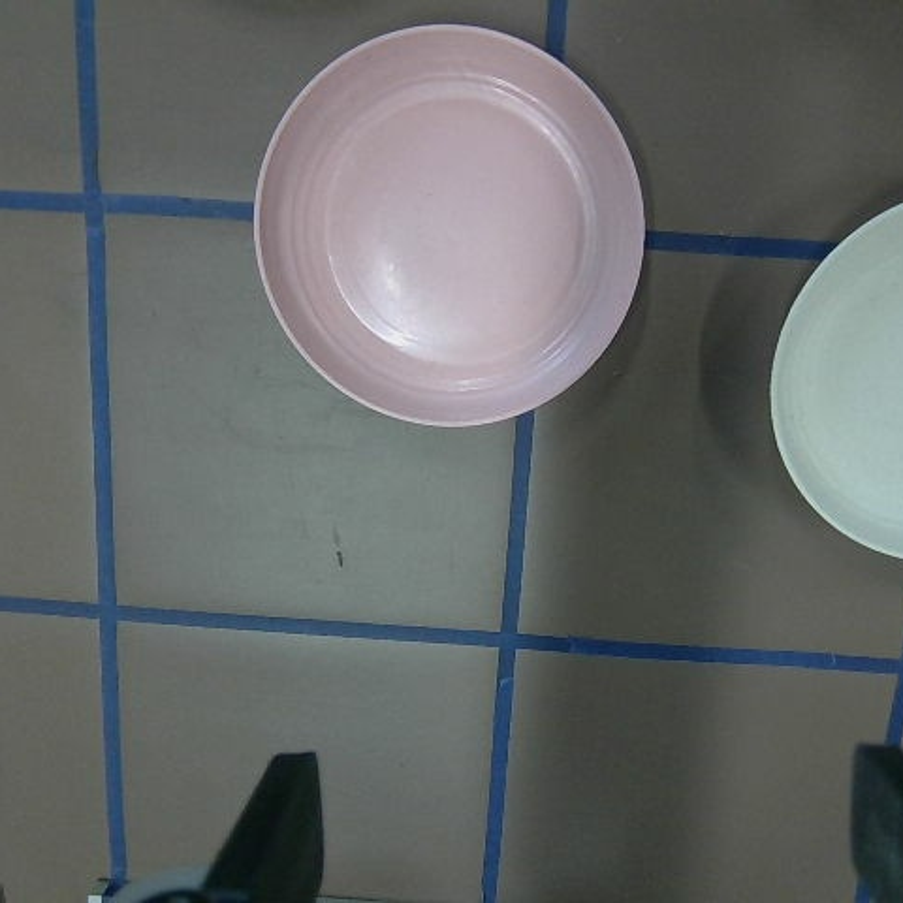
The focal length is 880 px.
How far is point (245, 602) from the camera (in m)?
0.518
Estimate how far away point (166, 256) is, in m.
0.469
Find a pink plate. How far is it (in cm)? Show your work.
Location: (450, 222)
Edge pixels: (253, 226), (644, 226)
Size in pixels = 644 - 253 = 391 px
True size ≈ 20.0 cm
Depth = focal length · true size / size in pixels = 880 · 20.0 / 391 = 45.0 cm
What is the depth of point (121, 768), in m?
0.549
